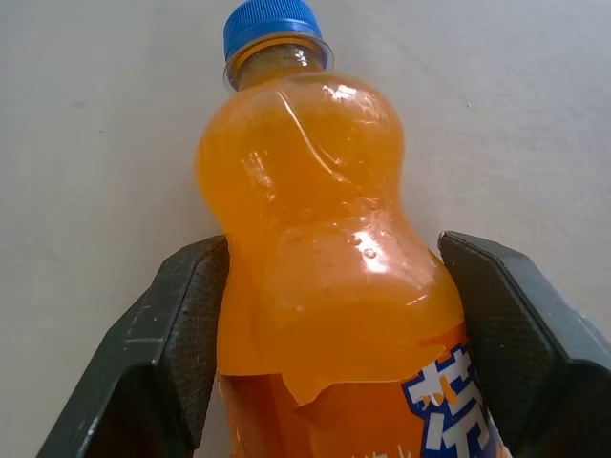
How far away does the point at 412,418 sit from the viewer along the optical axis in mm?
69

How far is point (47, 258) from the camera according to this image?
11.6cm

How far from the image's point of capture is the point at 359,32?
15.3cm

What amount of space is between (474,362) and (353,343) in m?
0.028

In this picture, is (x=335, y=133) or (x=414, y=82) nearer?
(x=335, y=133)

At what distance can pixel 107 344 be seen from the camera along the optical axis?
60 millimetres

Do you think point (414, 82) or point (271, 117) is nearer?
point (271, 117)

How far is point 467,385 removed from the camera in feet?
0.242

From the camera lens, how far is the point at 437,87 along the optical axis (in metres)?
0.148

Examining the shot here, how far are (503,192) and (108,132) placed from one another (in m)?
0.140

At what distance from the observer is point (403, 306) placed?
0.235 feet

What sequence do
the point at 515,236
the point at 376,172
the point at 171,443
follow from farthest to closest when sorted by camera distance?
the point at 515,236 > the point at 376,172 > the point at 171,443

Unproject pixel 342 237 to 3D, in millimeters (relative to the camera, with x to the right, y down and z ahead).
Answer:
(8, 1, 78)

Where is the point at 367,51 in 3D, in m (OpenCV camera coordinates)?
(0.025, -0.072, 0.150)

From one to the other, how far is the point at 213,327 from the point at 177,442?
22 mm

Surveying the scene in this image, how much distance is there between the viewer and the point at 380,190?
86 millimetres

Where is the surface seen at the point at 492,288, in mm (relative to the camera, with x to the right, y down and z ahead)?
(36, 11, 73)

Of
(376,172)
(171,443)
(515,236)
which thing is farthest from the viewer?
(515,236)

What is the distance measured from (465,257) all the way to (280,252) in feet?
0.134

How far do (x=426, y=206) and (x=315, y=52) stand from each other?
6.2 cm

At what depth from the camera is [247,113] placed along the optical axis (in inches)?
3.34

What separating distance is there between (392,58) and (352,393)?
0.431 ft
